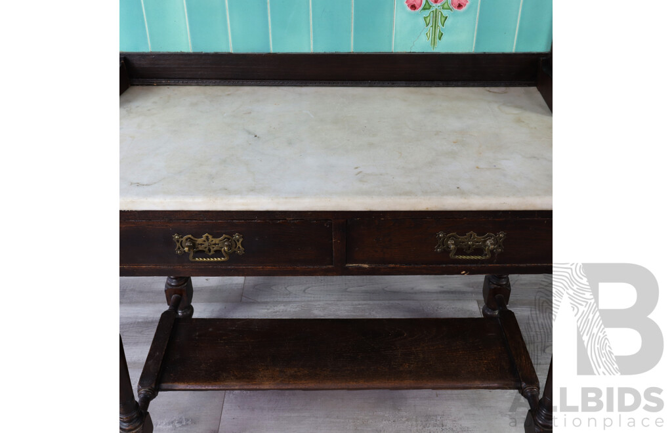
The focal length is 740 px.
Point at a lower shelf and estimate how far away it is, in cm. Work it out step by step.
Position in the image: (336, 353)
Opposite edges: (148, 353), (527, 353)
Apparent size = 527 − 148 = 379 px
Actual size ≈ 97.7 cm
Depth = focal length × actual size ÷ apparent size = 740 × 97.7 ÷ 379 = 190.8 cm
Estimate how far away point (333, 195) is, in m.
1.523
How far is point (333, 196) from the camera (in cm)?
152.2
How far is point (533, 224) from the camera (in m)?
1.580
